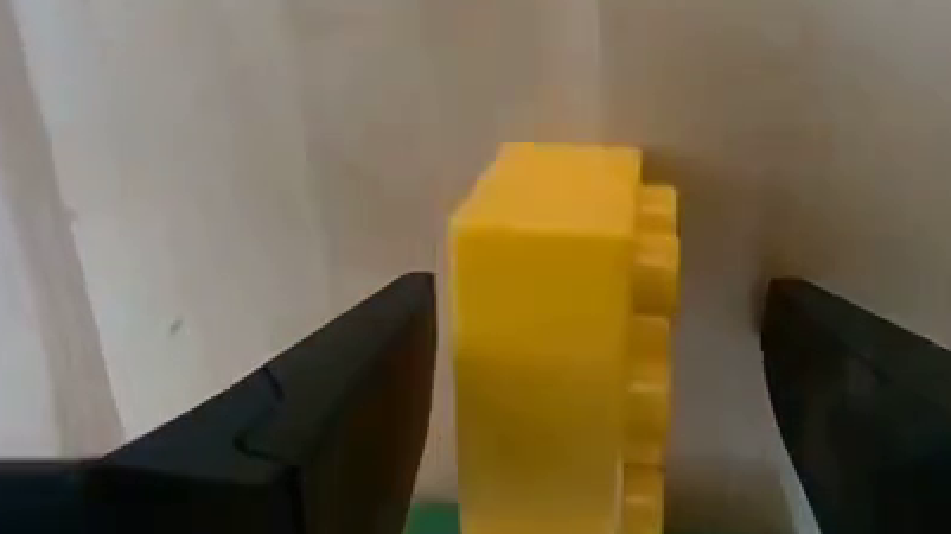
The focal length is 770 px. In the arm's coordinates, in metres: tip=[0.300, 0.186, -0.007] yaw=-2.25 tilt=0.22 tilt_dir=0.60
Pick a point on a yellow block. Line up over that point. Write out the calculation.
Yellow block: pixel (546, 347)
Going straight down, the gripper lands at: (609, 311)
Gap right in the picture: about -0.003 m
Gap up in the picture: about 0.009 m (measured in the arm's xy plane; from this camera angle, the point appears below the landing spot)
Picture right, in the arm's axes = (cos(yaw), sin(yaw)) = (cos(-2.25), sin(-2.25)) = (-0.628, -0.778)
Picture up, in the arm's axes = (-sin(yaw), cos(yaw)) = (0.778, -0.628)
Move = gap right * picture right + gap up * picture up = -0.003 * (-0.628, -0.778) + 0.009 * (0.778, -0.628) = (0.009, -0.003) m
Target = tip + move = (0.300, 0.186) + (0.009, -0.003) = (0.309, 0.183) m
Distance to move = sqrt(0.009^2 + (-0.003)^2) = 0.009 m
Lined up to begin with (within 0.02 m)? 0.009 < 0.02, so yes
